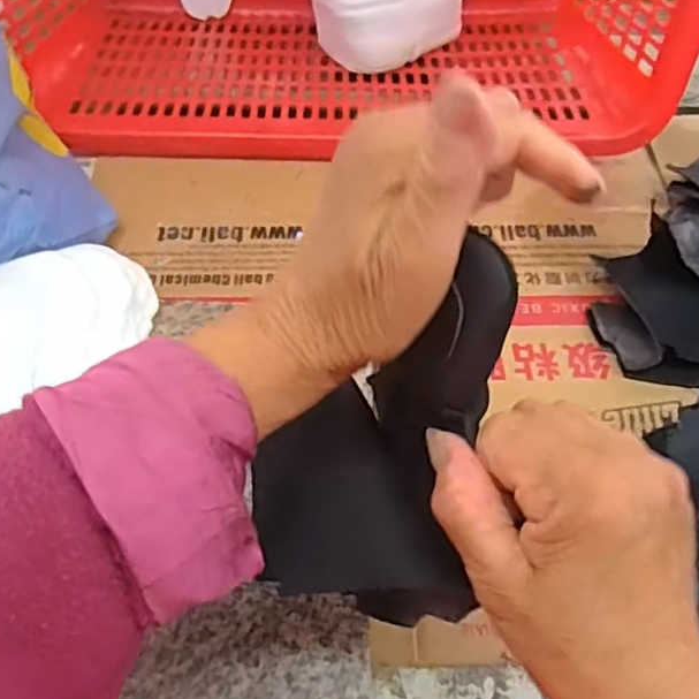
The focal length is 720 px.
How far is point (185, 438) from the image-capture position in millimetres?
227

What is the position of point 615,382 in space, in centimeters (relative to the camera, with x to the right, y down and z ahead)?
(18.8, 2.4, 51.3)

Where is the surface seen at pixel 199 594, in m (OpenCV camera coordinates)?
(-0.052, 0.085, 0.246)

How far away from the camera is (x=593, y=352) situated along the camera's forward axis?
522mm

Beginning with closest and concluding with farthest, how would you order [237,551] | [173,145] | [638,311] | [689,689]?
1. [689,689]
2. [237,551]
3. [638,311]
4. [173,145]

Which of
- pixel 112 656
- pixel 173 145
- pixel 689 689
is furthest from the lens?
pixel 173 145

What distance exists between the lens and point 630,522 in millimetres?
208

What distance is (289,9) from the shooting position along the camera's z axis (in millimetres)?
761

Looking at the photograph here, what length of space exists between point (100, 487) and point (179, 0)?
661 millimetres

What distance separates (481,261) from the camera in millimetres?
229

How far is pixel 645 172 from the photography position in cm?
62.2

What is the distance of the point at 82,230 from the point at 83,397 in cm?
32.8

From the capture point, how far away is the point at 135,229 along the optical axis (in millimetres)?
572

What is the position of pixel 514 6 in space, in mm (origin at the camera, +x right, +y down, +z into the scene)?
(170, -354, 766)

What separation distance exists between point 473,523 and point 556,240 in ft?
1.326

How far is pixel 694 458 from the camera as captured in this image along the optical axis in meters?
0.392

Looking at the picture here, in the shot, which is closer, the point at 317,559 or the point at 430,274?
the point at 430,274

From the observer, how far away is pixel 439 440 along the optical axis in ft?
0.824

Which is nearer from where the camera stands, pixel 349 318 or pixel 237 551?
pixel 349 318

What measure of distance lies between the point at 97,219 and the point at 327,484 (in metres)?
0.325

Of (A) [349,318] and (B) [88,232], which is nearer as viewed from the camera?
(A) [349,318]

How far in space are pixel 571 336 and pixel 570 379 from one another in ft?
0.116

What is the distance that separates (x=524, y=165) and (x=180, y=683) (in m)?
0.296
